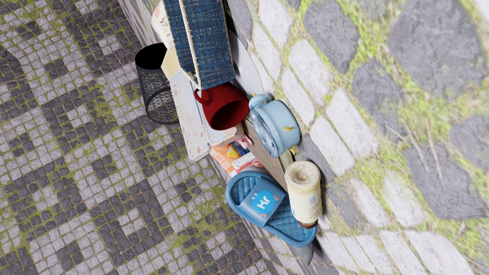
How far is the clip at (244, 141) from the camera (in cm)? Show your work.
Edge pixels: (243, 134), (253, 144)
Real span ≈ 3.1 cm
Span in the image = √((253 - 243)² + (144 - 134)²) = 14 px
Focal length ≈ 350 px
Depth = focal length · real span / span in the image = 350 · 3.1 / 14 = 77.5 cm
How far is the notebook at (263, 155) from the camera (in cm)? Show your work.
Edge pixels: (245, 118), (287, 190)
Real span ≈ 17.9 cm
Span in the image = √((287 - 245)² + (190 - 118)²) = 83 px
Depth = focal length · real span / span in the image = 350 · 17.9 / 83 = 75.5 cm
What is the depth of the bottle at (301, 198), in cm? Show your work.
Edge pixels: (299, 160), (312, 227)
Real span ≈ 12.0 cm
Span in the image = √((312 - 299)² + (227 - 160)²) = 68 px
Depth = focal length · real span / span in the image = 350 · 12.0 / 68 = 61.8 cm
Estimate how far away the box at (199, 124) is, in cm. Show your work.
Edge pixels: (178, 70), (218, 145)
Real span ≈ 18.9 cm
Span in the image = √((218 - 178)² + (145 - 70)²) = 85 px
Depth = focal length · real span / span in the image = 350 · 18.9 / 85 = 77.8 cm
